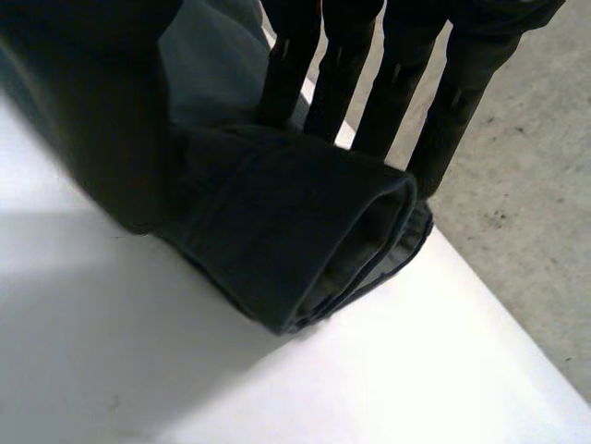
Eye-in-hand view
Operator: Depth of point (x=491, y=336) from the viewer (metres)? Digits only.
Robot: 0.379
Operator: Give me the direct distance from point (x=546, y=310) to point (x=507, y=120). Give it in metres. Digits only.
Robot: 0.257
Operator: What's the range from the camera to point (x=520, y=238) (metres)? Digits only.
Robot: 0.486
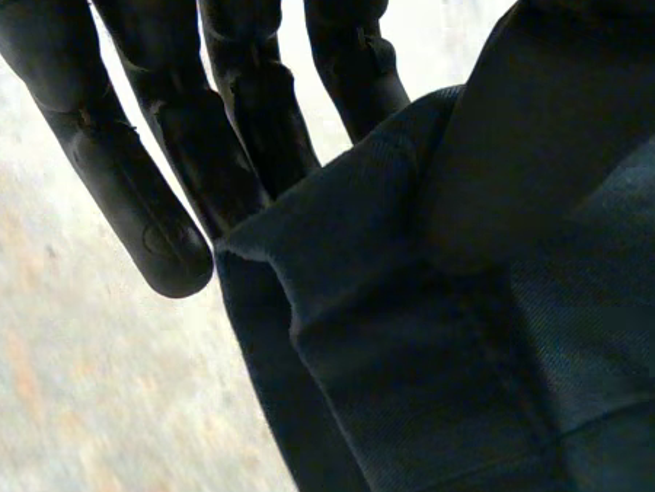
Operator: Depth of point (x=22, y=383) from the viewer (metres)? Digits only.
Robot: 0.671
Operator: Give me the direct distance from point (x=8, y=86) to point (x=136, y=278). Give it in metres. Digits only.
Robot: 0.323
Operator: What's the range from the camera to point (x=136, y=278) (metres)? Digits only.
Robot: 0.741
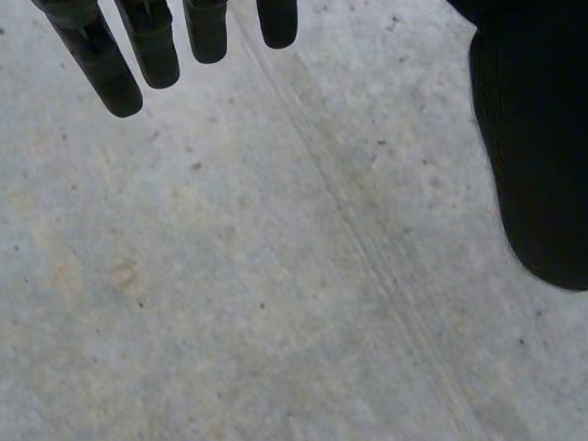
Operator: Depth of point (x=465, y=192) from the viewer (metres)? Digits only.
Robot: 0.520
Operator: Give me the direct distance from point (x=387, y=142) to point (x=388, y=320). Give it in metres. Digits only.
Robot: 0.211
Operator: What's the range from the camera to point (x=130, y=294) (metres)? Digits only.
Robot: 0.450
